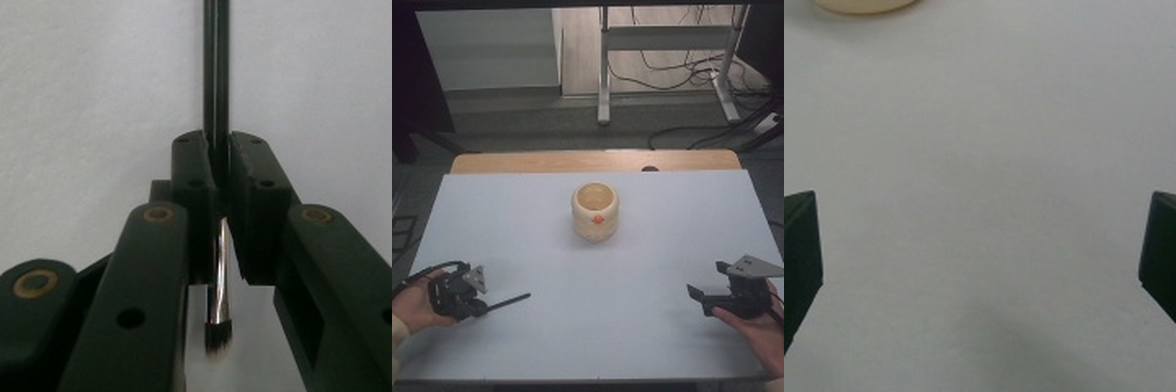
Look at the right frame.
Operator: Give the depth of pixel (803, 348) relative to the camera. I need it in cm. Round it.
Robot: approximately 14 centimeters
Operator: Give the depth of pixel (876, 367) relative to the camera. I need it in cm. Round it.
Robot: approximately 14 centimeters
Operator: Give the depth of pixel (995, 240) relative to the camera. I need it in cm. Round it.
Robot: approximately 17 centimeters
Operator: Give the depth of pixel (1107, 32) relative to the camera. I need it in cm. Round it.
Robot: approximately 26 centimeters
